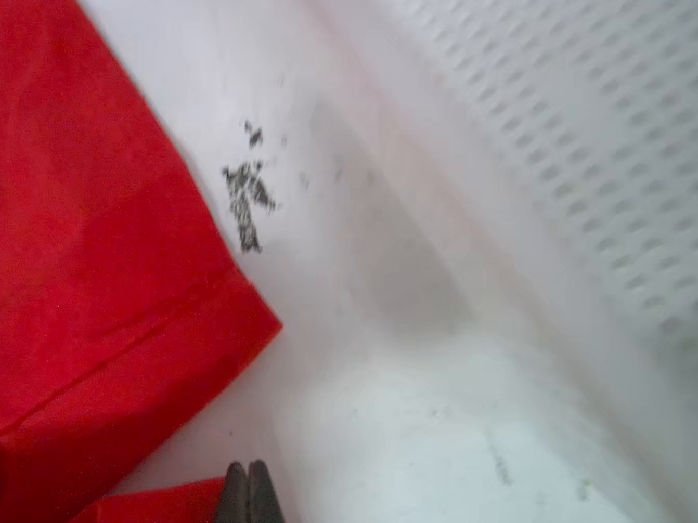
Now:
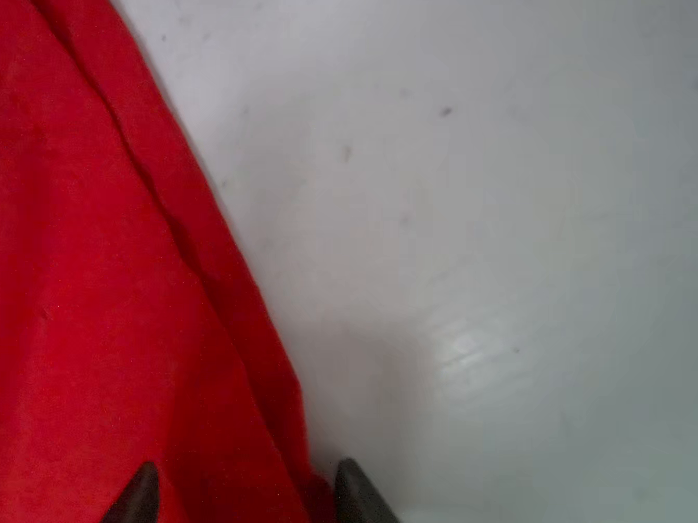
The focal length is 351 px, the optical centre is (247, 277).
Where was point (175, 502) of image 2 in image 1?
moved
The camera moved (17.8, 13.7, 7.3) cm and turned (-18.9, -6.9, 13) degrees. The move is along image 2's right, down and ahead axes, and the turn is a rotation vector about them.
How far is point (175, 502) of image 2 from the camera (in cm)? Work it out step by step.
In image 1: it moved, so can't triangulate
Depth by eye ≈ 9.4 cm
